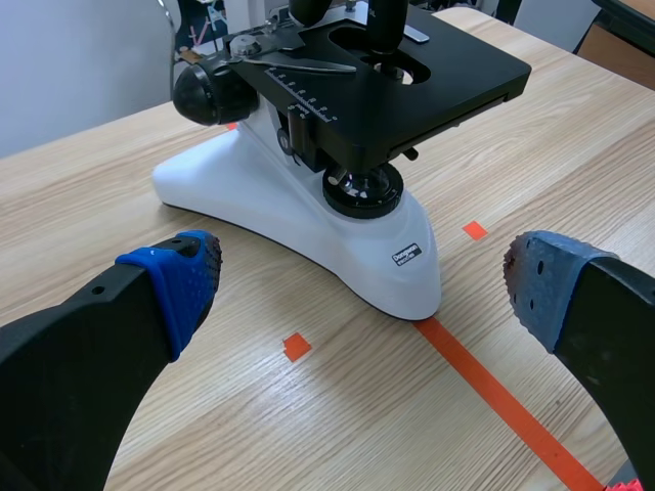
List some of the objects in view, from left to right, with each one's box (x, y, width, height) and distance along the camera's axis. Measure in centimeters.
- white and black microscope: [154, 0, 377, 320], 21.2 cm
- orange tape square: [283, 333, 28, 29], 32.3 cm
- orange tape strip: [414, 318, 191, 173], 28.0 cm
- orange tape square: [463, 221, 24, 19], 40.4 cm

